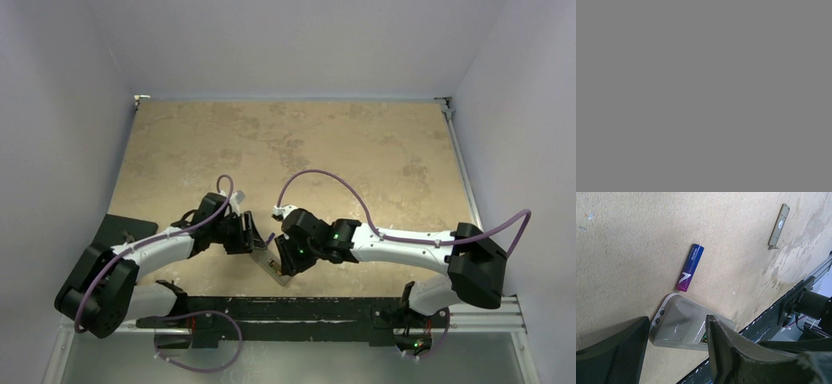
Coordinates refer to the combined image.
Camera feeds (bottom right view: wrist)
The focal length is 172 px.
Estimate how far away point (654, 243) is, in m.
0.126
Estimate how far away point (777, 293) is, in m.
0.361
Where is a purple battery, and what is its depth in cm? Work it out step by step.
Position in the image: (689, 267)
Endpoints: (680, 290), (699, 244)
Size in pixels = sqrt((699 - 680)^2 + (290 - 244)^2) = 50 px
True size: about 4.3 cm
Distance from the camera = focal length * true size / size in pixels = 172 * 4.3 / 50 = 14.8 cm
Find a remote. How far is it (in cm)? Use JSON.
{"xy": [682, 328], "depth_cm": 16.2}
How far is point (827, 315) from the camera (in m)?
0.381
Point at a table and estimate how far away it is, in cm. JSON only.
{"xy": [577, 252], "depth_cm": 9.7}
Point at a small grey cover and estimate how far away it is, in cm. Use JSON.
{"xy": [779, 224], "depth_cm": 24.1}
